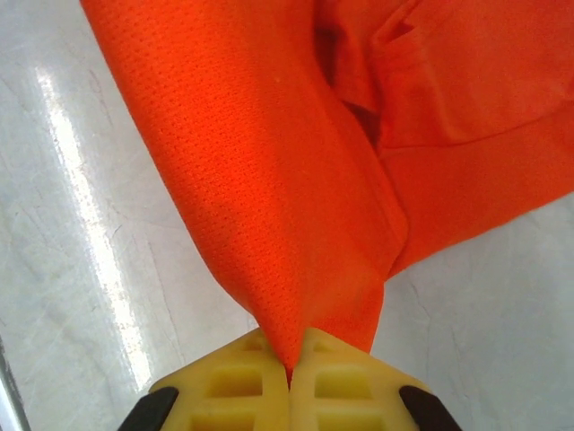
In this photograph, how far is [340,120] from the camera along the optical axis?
20.0 cm

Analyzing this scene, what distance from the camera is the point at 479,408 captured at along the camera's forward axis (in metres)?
0.234

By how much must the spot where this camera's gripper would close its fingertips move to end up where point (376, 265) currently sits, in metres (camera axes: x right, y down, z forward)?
(0.053, -0.007, 0.112)

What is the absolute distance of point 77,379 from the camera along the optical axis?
202mm

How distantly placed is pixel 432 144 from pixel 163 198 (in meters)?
0.166

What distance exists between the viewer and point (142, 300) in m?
0.204

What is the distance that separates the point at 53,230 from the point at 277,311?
0.576 ft

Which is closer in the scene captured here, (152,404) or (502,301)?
(152,404)

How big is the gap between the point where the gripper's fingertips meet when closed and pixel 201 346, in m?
0.134

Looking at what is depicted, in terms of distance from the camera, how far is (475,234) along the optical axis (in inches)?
8.81

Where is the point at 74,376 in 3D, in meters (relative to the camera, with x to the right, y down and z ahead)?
(-0.120, 0.093, 0.202)

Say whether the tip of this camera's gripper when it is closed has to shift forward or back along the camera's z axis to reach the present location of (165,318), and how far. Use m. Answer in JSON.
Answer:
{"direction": "forward", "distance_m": 0.114}

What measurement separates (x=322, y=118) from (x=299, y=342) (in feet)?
0.434

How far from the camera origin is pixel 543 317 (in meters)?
0.236

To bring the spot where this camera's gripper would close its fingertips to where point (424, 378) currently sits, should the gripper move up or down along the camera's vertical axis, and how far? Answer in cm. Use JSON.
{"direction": "down", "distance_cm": 7.0}

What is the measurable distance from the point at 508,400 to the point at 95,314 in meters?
0.272

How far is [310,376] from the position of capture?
67 mm

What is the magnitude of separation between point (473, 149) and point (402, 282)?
9.5cm

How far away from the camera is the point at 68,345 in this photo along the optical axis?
0.658 feet

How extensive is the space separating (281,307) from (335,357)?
1.6 centimetres

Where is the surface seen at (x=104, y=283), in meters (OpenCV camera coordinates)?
(-0.103, 0.038, 0.201)

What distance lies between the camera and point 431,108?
0.694 feet

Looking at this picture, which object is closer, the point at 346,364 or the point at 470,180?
the point at 346,364

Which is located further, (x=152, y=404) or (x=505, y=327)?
(x=505, y=327)

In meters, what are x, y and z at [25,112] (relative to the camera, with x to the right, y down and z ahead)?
(-0.141, -0.057, 0.192)
